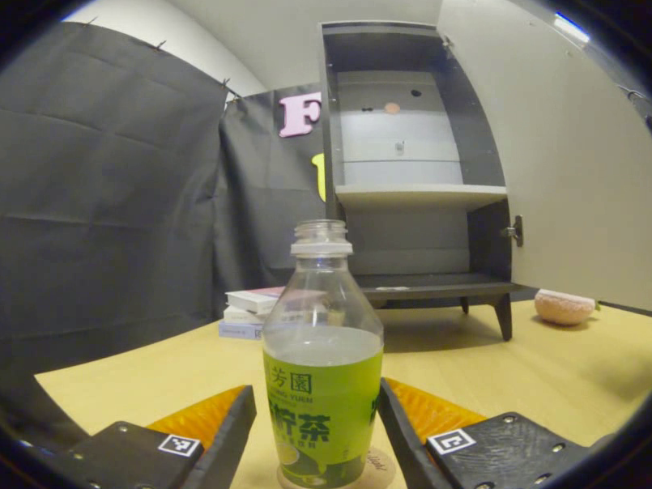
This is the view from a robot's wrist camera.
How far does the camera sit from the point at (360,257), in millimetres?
That's 774 mm.

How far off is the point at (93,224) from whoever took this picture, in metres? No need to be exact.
Around 0.63 m.

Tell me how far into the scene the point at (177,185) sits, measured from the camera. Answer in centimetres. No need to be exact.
That's 100 cm.

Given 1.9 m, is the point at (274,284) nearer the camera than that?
Yes

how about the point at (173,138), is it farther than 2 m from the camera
No

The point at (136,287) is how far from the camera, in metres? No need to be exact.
Approximately 0.78 m.

